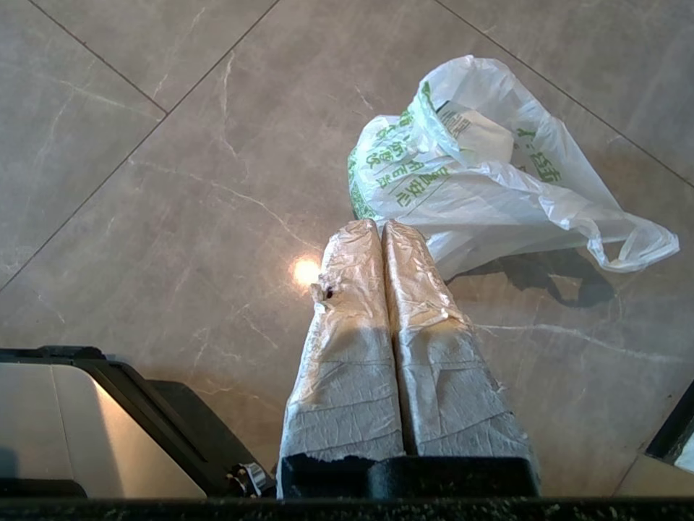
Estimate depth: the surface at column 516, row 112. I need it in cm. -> 54.0 centimeters
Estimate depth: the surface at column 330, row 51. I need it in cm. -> 73.5 centimeters
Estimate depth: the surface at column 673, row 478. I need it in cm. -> 56.6 centimeters
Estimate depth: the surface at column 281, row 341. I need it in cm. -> 65.2 centimeters
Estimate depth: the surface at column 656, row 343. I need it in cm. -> 67.0 centimeters
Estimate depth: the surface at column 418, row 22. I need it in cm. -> 74.9 centimeters
